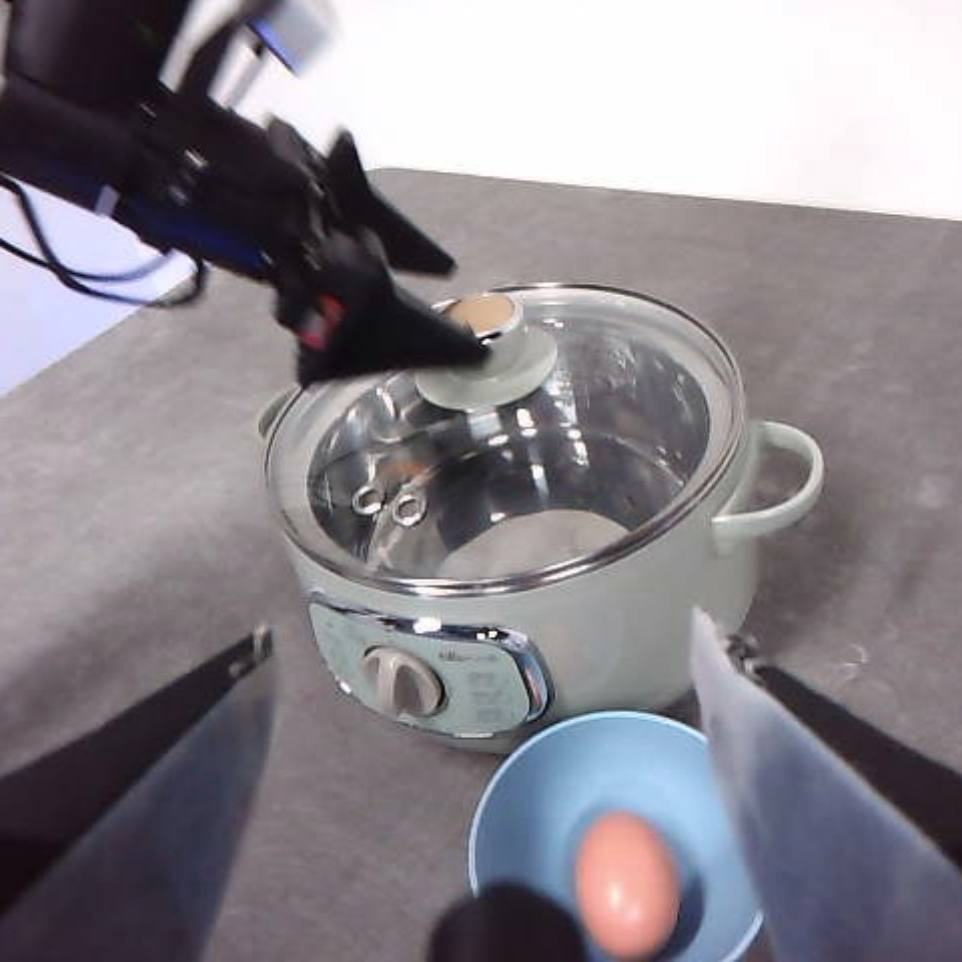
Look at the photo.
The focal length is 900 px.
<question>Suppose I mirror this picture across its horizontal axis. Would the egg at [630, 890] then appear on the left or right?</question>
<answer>right</answer>
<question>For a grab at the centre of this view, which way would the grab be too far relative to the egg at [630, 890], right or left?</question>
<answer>left</answer>
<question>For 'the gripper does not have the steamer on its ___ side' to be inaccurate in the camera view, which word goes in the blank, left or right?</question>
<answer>right</answer>
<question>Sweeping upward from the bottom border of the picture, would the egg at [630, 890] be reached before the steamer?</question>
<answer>yes</answer>
